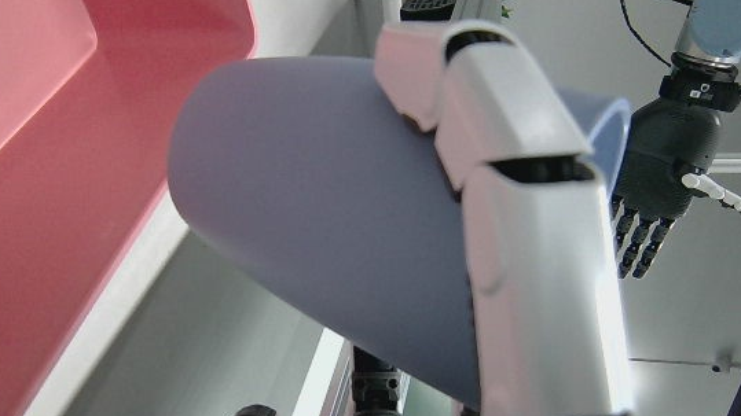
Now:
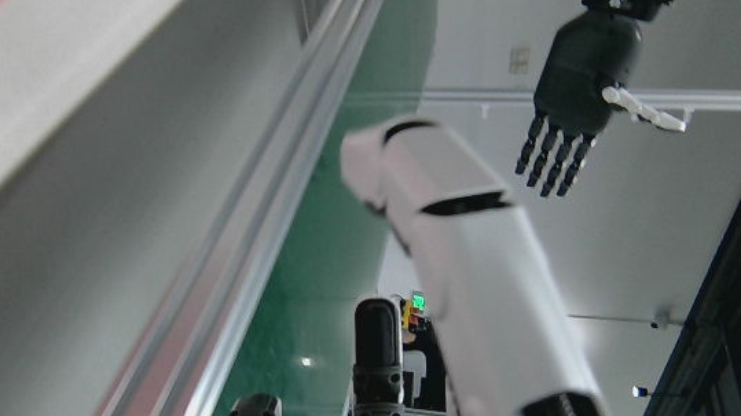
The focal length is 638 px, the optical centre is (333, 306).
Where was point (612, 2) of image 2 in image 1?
[692, 93]
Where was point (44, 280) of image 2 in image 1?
[152, 414]
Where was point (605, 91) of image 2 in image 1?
[685, 177]
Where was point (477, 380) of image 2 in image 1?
moved
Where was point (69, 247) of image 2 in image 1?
[173, 376]
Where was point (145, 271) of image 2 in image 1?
[236, 382]
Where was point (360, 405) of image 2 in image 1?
on the gripper
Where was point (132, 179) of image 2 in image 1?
[227, 296]
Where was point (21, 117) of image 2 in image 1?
[136, 262]
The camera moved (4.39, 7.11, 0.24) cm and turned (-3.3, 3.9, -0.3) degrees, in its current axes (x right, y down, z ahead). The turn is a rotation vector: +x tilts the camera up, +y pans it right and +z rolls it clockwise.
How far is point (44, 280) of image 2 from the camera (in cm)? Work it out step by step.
Same point in image 1: (152, 414)
Lens distortion: small
Without the rotation = (152, 414) rotated by (3.3, -3.9, 0.3) degrees = (105, 377)
Shift in y = 377 - 280 = 97 px
Pixels from centre = 377 - 306 = 71 px
Depth = (focal length * move down - pixels from centre * move ahead) / shift = (638 * 7.11 - 71 * 0.24) / 97 = (4536.18 - 17.04) / 97 = 4519.14 / 97 = 46.6 cm
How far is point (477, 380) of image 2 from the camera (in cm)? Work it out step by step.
Same point in image 1: it moved, so can't triangulate
Estimated depth ≈ 9.6 cm
